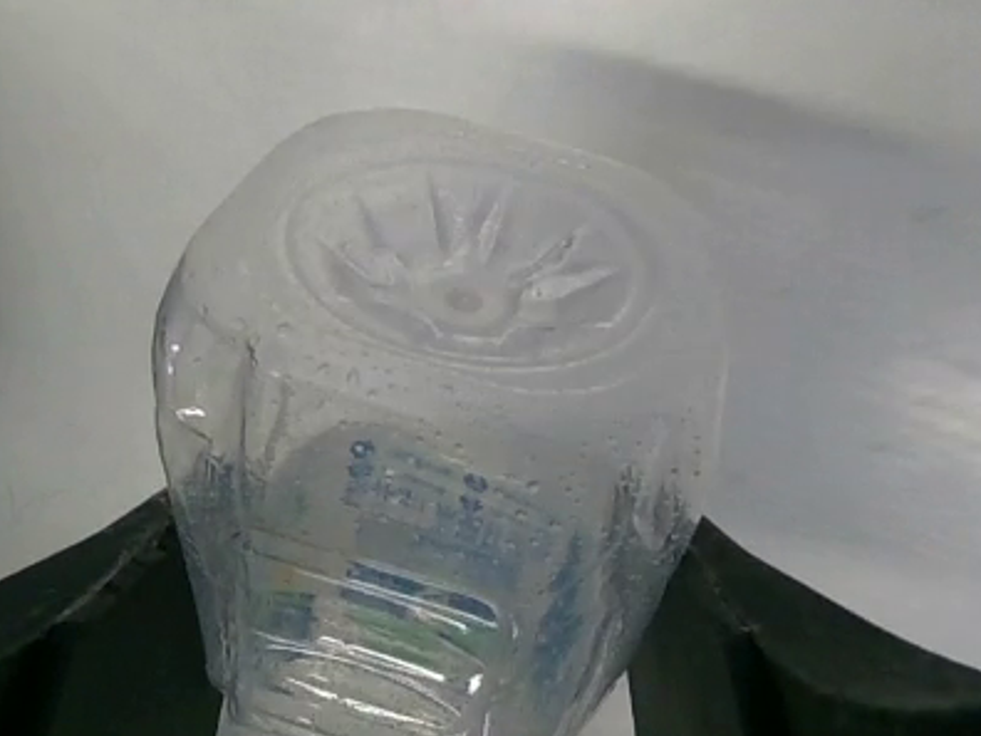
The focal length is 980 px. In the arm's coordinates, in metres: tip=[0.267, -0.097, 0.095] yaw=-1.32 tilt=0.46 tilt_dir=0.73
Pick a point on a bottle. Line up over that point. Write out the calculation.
Bottle: at (491, 578)
Spot straight below the gripper: (433, 484)
Offset right in the picture: about 0.013 m
Offset up in the picture: about 0.000 m
Picture right, in the arm's axes = (cos(yaw), sin(yaw)) = (cos(-1.32), sin(-1.32)) = (0.248, -0.969)
Picture up, in the arm's axes = (-sin(yaw), cos(yaw)) = (0.969, 0.248)
Move = offset right * picture right + offset up * picture up = 0.013 * (0.248, -0.969) + 0.000 * (0.969, 0.248) = (0.003, -0.013) m
Target = tip + move = (0.267, -0.097) + (0.003, -0.013) = (0.270, -0.110) m
Distance to move = sqrt(0.003^2 + (-0.013)^2) = 0.013 m
Lined up before moving (within 0.02 m)? 0.013 < 0.02, so yes
